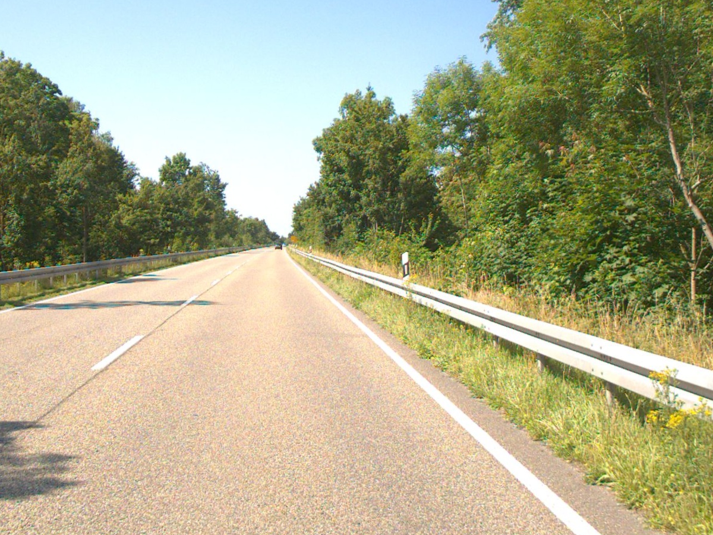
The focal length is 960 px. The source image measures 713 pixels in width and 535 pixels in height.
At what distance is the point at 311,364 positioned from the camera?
40.6 feet

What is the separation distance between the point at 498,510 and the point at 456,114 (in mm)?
29505

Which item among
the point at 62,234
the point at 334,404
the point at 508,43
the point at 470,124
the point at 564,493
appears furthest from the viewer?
the point at 62,234

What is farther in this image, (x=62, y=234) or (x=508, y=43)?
(x=62, y=234)

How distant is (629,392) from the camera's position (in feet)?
26.3

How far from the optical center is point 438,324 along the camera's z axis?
1397cm

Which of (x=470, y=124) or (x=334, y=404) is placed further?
(x=470, y=124)

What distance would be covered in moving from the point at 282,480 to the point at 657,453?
7.83 ft

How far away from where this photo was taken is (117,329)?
16984 mm

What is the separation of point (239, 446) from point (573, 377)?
3.56 metres

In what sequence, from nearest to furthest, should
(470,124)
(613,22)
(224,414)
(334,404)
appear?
(224,414), (334,404), (613,22), (470,124)

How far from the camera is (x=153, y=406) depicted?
29.8 ft

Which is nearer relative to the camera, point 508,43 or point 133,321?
point 133,321

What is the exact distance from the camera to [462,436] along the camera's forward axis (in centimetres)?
786

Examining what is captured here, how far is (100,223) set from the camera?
66921 mm

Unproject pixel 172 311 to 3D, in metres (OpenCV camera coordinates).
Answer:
(-4.11, 0.95, 21.29)

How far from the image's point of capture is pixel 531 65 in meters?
18.1

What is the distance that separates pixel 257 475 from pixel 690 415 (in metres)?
2.73

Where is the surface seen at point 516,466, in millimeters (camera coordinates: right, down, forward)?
(1117, 1328, 6877)

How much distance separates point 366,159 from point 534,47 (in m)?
39.1

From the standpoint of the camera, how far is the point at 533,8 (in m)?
17.7

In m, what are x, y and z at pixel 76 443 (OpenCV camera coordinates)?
(-2.15, 1.29, 7.29)

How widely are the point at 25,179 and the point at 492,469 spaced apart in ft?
123
